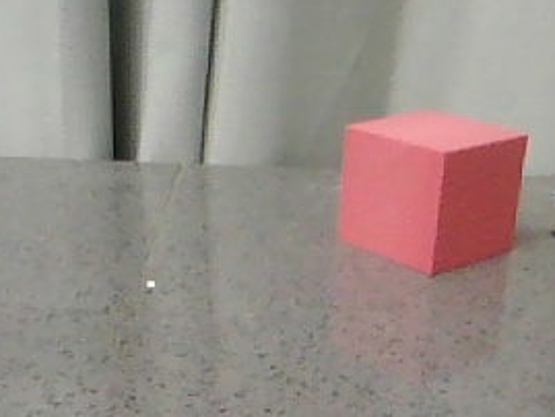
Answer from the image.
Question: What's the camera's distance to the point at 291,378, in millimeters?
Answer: approx. 368mm

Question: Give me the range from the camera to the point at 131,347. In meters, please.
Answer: approx. 0.39m

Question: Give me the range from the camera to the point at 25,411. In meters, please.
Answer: approx. 0.34m

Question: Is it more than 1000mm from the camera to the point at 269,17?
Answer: no

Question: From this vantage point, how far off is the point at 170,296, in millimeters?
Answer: approx. 437mm

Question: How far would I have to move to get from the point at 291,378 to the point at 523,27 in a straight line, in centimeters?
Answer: approx. 34cm

